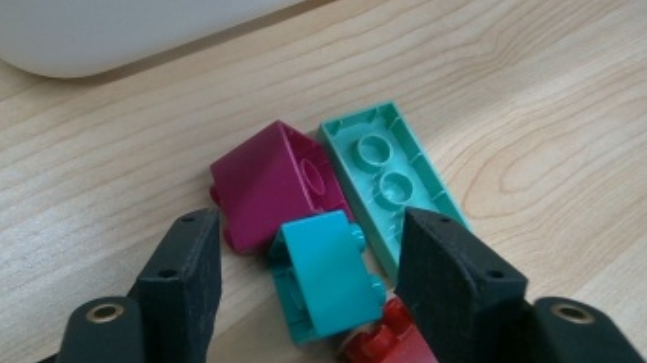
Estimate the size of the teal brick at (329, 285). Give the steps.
Actual size ≈ 3.1 cm
Edges: (308, 217), (344, 331)
Apparent size = √((344 - 308)² + (331 - 217)²) = 120 px
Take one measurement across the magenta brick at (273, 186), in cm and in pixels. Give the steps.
Actual size ≈ 2.9 cm
Edges: (255, 134), (287, 222)
Apparent size = √((287 - 255)² + (222 - 134)²) = 94 px
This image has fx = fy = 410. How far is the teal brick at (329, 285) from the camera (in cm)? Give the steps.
Depth = focal length × actual size / apparent size = 410 × 3.1 / 120 = 10.6 cm
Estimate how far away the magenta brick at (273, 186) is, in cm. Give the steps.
Depth = focal length × actual size / apparent size = 410 × 2.9 / 94 = 12.6 cm
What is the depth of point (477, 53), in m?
0.189
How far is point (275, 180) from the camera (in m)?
0.120
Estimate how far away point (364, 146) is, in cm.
15.2
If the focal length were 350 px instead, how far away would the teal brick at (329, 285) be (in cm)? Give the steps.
Depth = focal length × actual size / apparent size = 350 × 3.1 / 120 = 9.0 cm
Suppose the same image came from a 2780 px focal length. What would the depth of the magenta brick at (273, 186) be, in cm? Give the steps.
Depth = focal length × actual size / apparent size = 2780 × 2.9 / 94 = 85.8 cm
